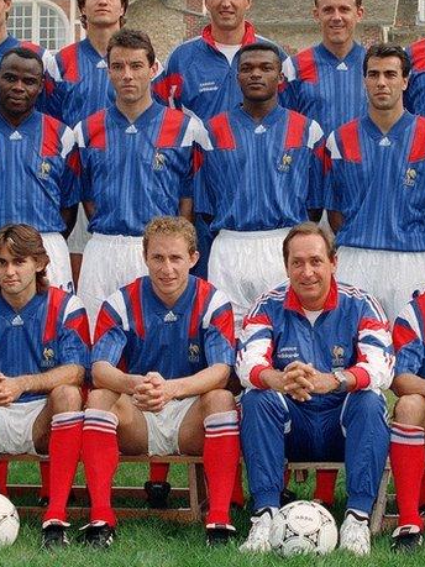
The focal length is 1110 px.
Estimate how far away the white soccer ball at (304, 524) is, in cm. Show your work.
Edges: (270, 529), (338, 529)
True span ≈ 27.5 cm
Span in the image = 338 − 270 = 68 px
Distance from the camera = focal length × true span / span in the image = 1110 × 27.5 / 68 = 448.9 cm
